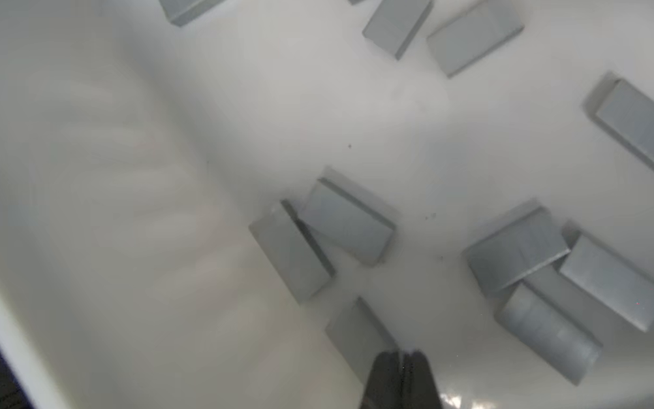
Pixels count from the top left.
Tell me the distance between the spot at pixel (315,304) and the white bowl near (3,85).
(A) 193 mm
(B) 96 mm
(B)
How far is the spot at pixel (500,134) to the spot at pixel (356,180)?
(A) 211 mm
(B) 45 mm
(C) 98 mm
(B)
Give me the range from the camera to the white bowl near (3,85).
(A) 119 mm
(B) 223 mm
(A)
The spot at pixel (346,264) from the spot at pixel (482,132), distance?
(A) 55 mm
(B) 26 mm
(A)
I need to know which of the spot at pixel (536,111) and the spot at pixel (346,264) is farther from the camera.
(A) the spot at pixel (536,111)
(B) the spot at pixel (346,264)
(B)
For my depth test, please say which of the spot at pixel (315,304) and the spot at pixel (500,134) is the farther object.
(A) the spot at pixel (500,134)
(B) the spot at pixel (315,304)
(B)
